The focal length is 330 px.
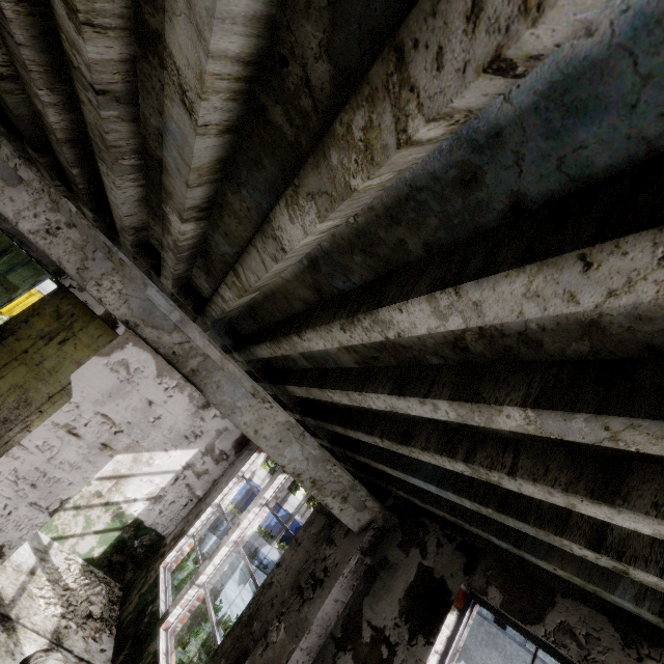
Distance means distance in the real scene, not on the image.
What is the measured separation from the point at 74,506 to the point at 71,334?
387cm

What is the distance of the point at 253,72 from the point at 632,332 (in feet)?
4.35

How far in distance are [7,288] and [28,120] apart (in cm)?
884

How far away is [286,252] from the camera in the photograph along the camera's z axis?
4.56 ft

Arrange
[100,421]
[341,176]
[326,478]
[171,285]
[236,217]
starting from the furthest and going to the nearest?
[326,478], [171,285], [100,421], [236,217], [341,176]

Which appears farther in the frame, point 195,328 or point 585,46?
point 195,328

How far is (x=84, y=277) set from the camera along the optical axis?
110 inches

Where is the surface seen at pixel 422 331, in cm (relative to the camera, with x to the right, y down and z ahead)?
(32, 0, 118)

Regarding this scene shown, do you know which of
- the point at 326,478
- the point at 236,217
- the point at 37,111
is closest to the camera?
the point at 236,217

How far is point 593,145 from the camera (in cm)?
66

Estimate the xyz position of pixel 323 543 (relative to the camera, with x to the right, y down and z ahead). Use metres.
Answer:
(-0.11, 2.75, 4.33)

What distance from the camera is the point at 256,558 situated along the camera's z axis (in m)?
19.2

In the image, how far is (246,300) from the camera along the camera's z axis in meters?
2.56

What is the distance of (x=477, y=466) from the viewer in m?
1.72

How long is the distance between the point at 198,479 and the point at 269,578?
15.7 feet

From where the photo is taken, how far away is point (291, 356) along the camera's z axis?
3.03 meters

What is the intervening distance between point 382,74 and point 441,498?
10.4ft

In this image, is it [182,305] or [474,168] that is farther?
[182,305]

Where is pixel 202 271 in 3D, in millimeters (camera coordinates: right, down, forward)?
(-1121, -527, 2881)

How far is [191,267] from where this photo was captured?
291cm

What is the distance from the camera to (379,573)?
3.45 meters

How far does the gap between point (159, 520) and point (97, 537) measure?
1242 millimetres

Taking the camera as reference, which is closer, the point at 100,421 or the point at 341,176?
the point at 341,176
